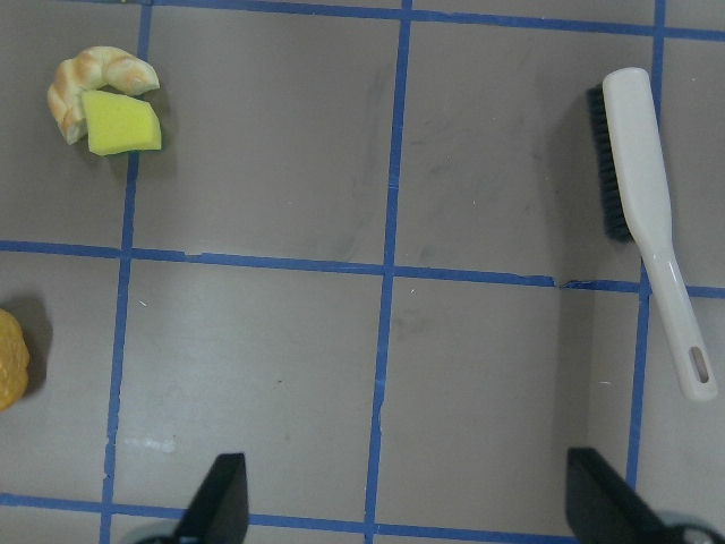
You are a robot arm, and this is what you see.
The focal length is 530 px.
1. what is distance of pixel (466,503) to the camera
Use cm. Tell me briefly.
The range from the camera to pixel (466,503) is 48.4 cm.
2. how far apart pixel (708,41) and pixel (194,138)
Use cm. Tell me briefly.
Between pixel (708,41) and pixel (194,138), the distance is 48.3 cm.
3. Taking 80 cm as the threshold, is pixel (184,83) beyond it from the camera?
no
